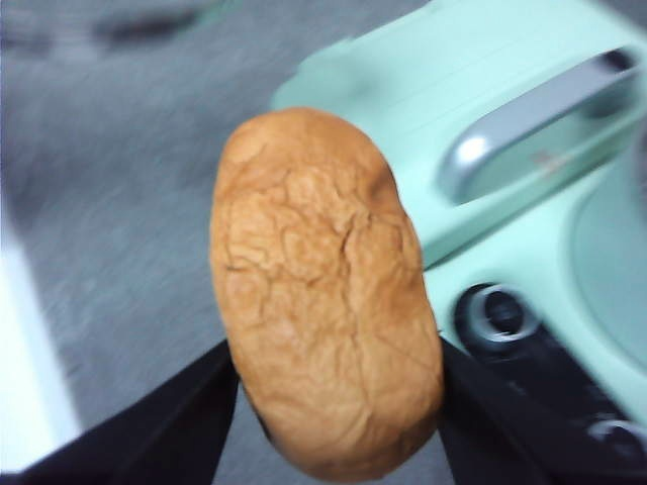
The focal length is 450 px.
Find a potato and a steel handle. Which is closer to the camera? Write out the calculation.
Potato: at (324, 293), depth: about 9.5 cm
Steel handle: at (527, 125), depth: about 24.2 cm
Comparison: 9.5 < 24.2
Closer to the camera: potato
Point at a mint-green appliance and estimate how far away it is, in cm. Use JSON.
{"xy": [505, 121], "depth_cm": 24.2}
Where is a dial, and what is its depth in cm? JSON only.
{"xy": [497, 316], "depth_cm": 24.5}
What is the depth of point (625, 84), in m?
0.261
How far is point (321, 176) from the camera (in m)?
0.102
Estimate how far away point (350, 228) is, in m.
0.099
